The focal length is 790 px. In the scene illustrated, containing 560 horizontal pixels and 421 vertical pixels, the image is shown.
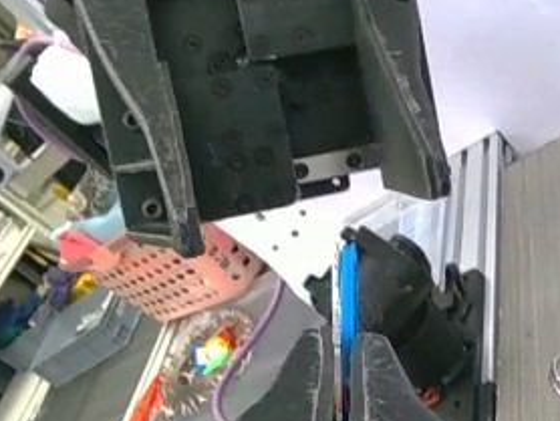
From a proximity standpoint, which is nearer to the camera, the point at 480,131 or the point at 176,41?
the point at 176,41

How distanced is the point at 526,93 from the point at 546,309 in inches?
11.45

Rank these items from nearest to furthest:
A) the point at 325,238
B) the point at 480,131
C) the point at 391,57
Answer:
the point at 391,57 → the point at 325,238 → the point at 480,131

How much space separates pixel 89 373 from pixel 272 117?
12.900ft

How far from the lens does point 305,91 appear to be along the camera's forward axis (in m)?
0.289

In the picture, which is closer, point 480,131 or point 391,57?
point 391,57

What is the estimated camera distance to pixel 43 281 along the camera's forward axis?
460.0cm

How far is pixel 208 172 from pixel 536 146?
663 mm

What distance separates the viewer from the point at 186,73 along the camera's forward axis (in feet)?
0.932

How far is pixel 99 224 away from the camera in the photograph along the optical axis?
1055 mm

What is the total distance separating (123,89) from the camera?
23.6 centimetres

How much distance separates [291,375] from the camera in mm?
114

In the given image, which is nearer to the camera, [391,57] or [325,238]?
[391,57]

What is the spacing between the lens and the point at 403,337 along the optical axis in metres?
0.602

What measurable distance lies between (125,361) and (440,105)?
123.08 inches

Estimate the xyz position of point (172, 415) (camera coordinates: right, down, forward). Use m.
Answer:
(-0.129, 0.249, 0.961)

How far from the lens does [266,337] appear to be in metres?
0.932

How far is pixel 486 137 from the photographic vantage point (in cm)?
86.8

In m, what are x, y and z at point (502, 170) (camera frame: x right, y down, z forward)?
(0.235, -0.042, 0.818)

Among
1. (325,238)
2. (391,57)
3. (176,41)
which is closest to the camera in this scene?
(391,57)

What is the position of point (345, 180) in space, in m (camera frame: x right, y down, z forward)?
(0.025, -0.011, 0.297)

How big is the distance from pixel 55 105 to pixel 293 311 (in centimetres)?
41.9

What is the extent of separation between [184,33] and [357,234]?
32.7 centimetres
